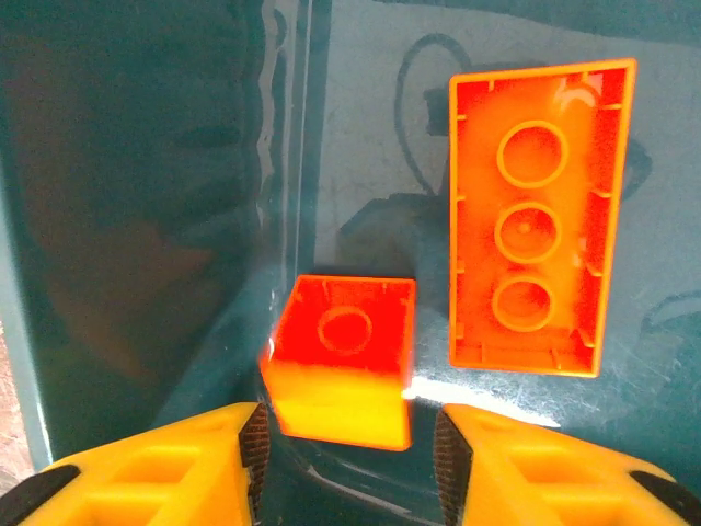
1. How far is the small square orange brick located at (345, 355) away from the long orange brick located at (540, 219), in centimeters? Round it. Format: JSON
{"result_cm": 5}
2. From this vantage point, how far off is the small square orange brick located at (345, 355), in centimeters? Round it. Format: JSON
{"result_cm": 10}
3. Straight-line distance, the spot at (262, 429) to the spot at (234, 452), in centimeters? Round it. Format: JSON
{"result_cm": 2}
4. Distance, the spot at (466, 342) to the spot at (664, 141), in centimeters? Round it. Format: JSON
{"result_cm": 6}
5. Between the long orange brick located at (540, 219) and the spot at (27, 158), what's closest to the camera? Format: JSON
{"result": "spot at (27, 158)"}
6. What is the distance between the camera and the spot at (664, 141), in centimeters? Round it. Format: JSON
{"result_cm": 9}
7. Estimate the distance from the camera to the spot at (234, 452). Report lengths in centimeters. Round it. Format: JSON
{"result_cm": 7}
